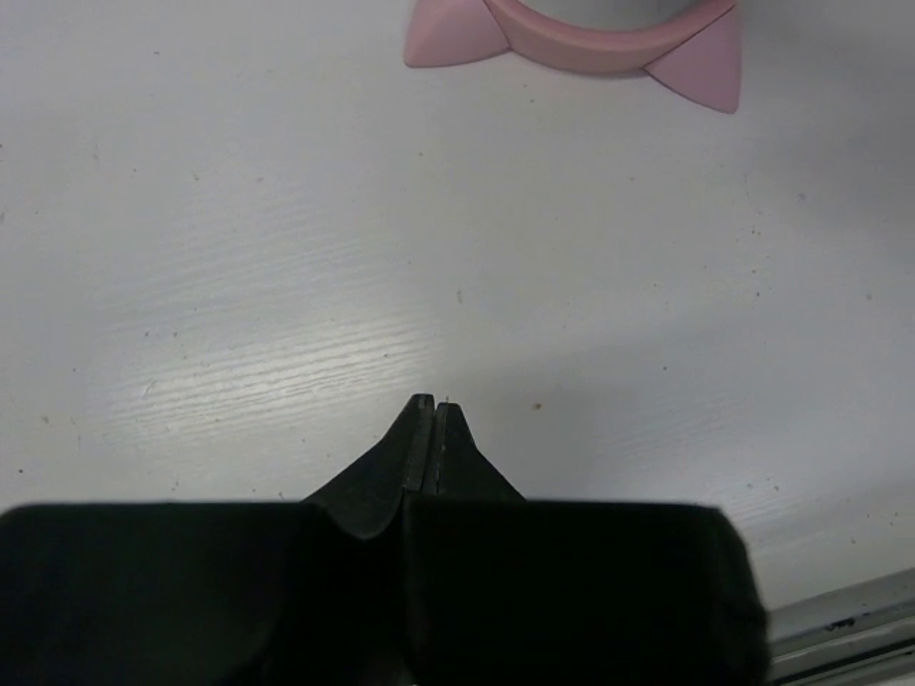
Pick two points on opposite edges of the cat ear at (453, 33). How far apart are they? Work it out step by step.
True size ~ 4.7 cm
Opposite edges: (408, 33), (503, 33)
Size in the image = 503 - 408 = 95 px
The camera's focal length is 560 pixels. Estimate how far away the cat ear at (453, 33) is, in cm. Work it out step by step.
Depth = focal length * true size / size in the image = 560 * 4.7 / 95 = 27.7 cm
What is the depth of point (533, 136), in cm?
27.9
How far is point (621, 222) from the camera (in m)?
0.28
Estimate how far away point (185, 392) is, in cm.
25.9
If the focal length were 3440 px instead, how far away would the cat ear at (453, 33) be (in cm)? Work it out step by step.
Depth = focal length * true size / size in the image = 3440 * 4.7 / 95 = 170.2 cm
